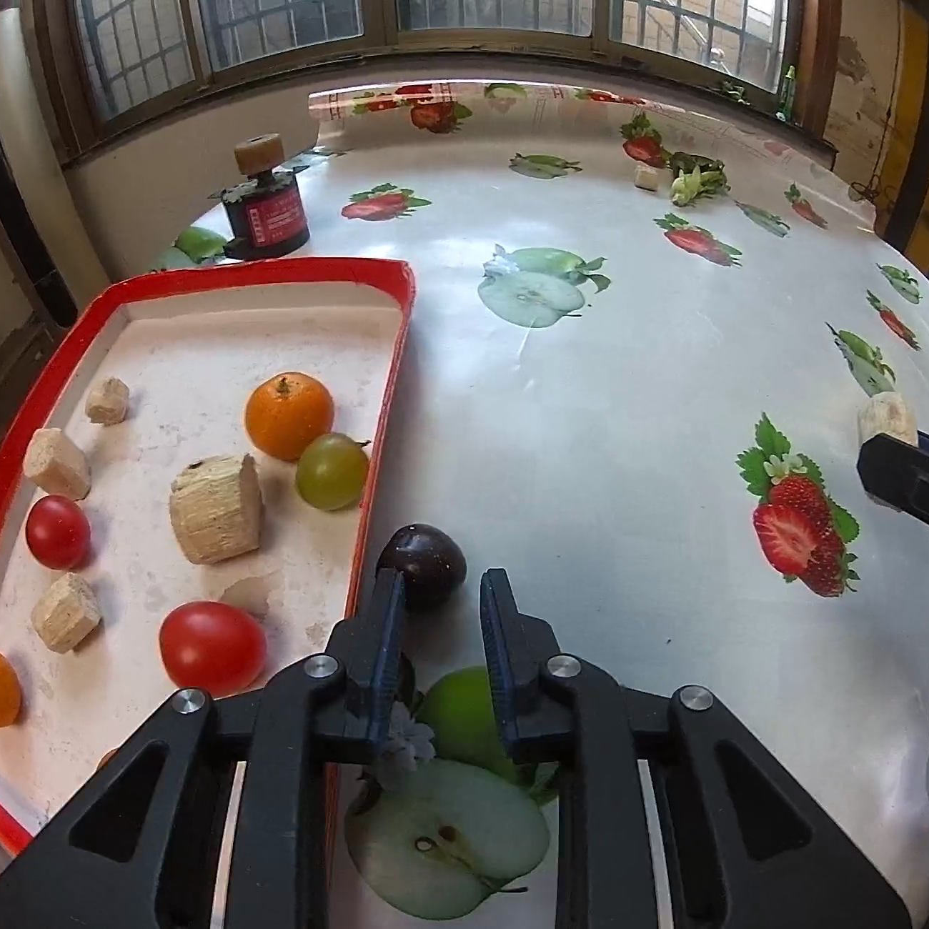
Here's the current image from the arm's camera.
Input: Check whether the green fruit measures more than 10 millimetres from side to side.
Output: Yes
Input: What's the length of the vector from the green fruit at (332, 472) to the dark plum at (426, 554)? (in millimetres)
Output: 43
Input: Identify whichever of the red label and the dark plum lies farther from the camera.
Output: red label
